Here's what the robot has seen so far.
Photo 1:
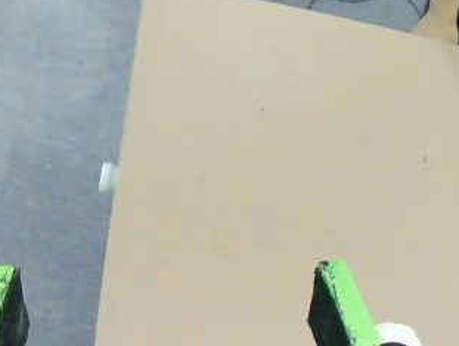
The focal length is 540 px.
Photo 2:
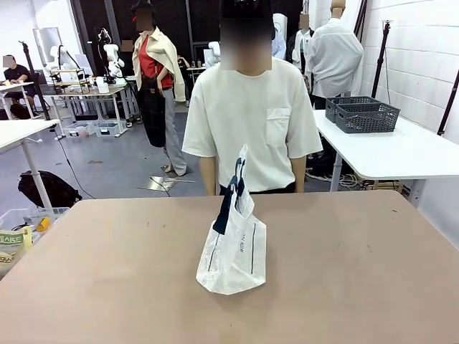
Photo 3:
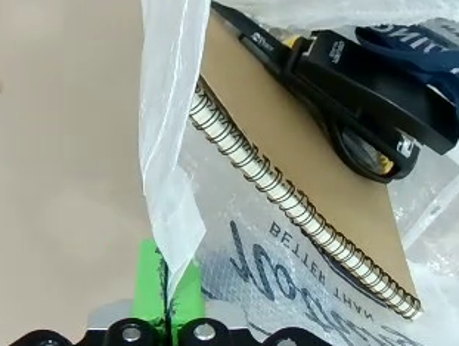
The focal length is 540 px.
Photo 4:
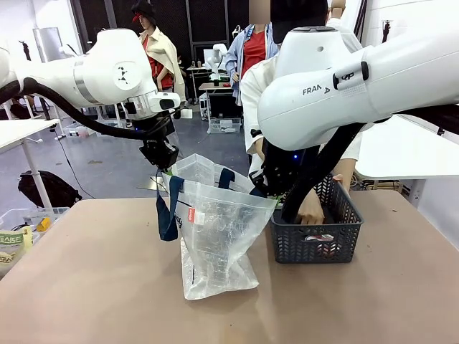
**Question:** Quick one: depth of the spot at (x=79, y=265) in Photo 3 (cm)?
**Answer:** 38.0 cm.

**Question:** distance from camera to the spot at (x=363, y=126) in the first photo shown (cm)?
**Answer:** 55.1 cm.

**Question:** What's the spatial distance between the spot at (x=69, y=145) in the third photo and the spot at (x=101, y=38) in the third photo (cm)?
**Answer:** 7.6 cm.

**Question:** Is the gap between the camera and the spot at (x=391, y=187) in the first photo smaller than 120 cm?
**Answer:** Yes.

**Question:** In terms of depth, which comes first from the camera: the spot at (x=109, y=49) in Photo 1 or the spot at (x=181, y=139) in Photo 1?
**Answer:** The spot at (x=181, y=139) in Photo 1.

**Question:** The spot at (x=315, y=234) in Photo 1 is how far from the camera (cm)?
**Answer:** 49.1 cm.

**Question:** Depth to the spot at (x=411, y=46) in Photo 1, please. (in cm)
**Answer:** 61.3 cm.

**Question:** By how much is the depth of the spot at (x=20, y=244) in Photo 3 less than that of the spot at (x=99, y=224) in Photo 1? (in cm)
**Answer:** 102.1 cm.

